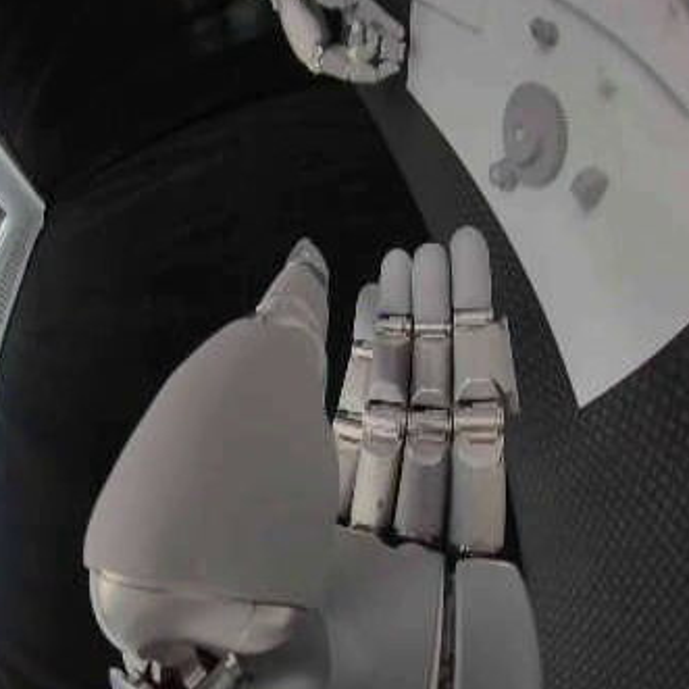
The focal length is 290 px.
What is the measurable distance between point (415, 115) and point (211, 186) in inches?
33.98

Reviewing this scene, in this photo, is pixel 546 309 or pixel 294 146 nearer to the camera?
pixel 546 309

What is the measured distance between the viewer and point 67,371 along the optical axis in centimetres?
66.2

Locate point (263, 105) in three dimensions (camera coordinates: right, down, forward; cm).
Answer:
(-36.4, -96.0, 120.0)

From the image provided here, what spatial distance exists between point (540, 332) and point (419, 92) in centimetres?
30.2

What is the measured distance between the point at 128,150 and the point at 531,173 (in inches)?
69.36

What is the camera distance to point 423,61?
0.985 feet

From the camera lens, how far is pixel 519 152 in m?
0.18

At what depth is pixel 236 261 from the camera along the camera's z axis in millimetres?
816

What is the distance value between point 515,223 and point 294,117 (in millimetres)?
1217

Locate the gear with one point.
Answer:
(538, 128)

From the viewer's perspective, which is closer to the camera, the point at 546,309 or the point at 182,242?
the point at 546,309

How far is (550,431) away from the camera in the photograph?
0.22m

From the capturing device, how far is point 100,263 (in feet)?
2.77

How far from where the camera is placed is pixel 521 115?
0.17 metres

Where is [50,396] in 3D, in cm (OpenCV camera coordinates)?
(-97.9, 13.4, 62.1)

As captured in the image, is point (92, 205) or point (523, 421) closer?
point (523, 421)

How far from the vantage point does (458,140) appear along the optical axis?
0.29 metres
